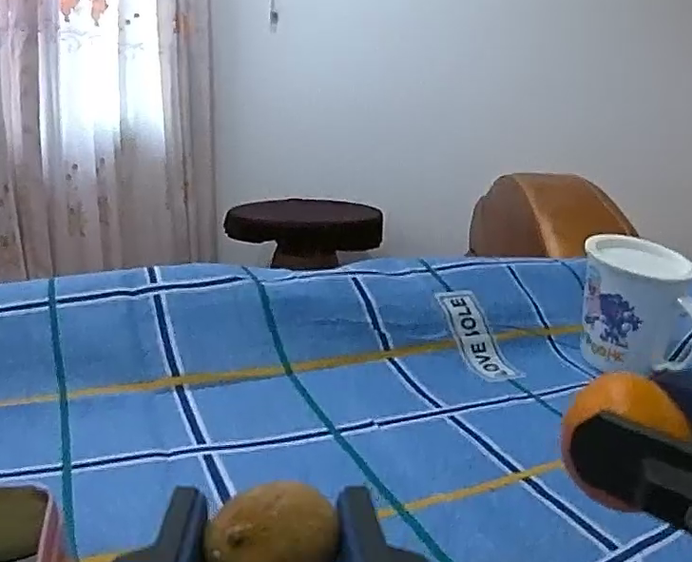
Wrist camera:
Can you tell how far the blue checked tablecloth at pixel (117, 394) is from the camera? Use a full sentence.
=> From where the picture was taken, the blue checked tablecloth at pixel (117, 394) is about 353 mm away.
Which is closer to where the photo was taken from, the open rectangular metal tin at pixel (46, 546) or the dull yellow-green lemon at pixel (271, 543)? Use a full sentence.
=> Of the dull yellow-green lemon at pixel (271, 543) and the open rectangular metal tin at pixel (46, 546), the one nearer the lens is the dull yellow-green lemon.
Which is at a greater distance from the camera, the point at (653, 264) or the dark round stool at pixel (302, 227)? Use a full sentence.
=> Between the point at (653, 264) and the dark round stool at pixel (302, 227), the more distant from the lens is the dark round stool at pixel (302, 227).
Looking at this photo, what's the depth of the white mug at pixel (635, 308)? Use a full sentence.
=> Looking through the camera, the white mug at pixel (635, 308) is about 412 mm away.
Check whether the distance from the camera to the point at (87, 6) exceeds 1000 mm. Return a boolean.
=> true
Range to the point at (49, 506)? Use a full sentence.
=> The distance between the lens and the point at (49, 506) is 178 mm.
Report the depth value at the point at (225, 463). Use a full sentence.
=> The photo places the point at (225, 463) at a depth of 292 mm.
